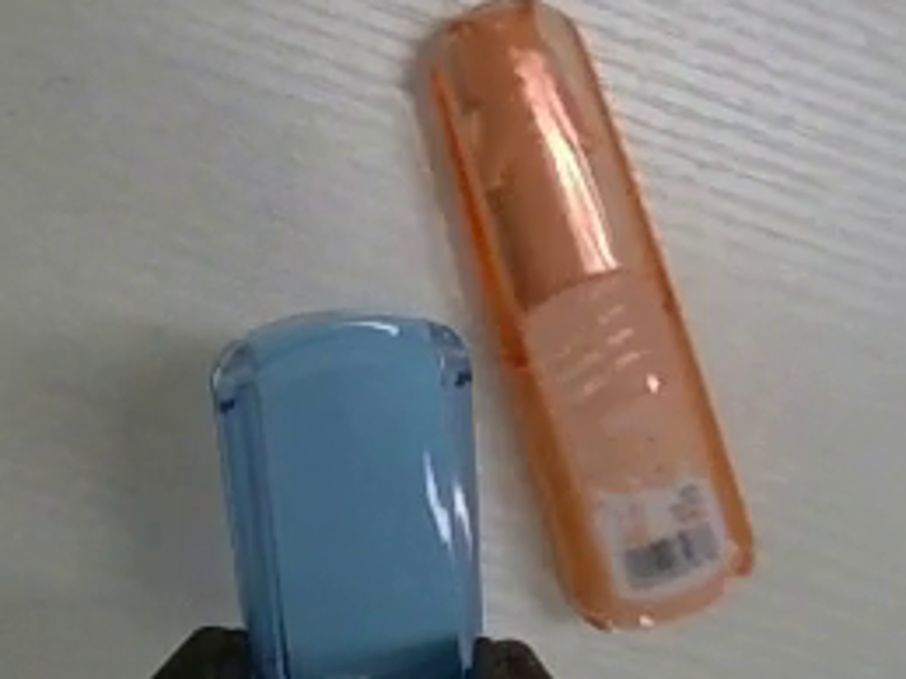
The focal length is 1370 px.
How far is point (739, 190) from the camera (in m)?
0.191
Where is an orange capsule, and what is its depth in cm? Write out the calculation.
Pixel: (606, 386)
Edge pixels: (476, 8), (678, 615)
Span in pixels = sqrt((678 - 476)**2 + (615 - 8)**2) = 640 px
True span ~ 8.4 cm
Distance = focal length * true span / span in pixels = 1370 * 8.4 / 640 = 18.0 cm
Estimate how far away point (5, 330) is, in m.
0.172
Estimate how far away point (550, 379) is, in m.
0.178
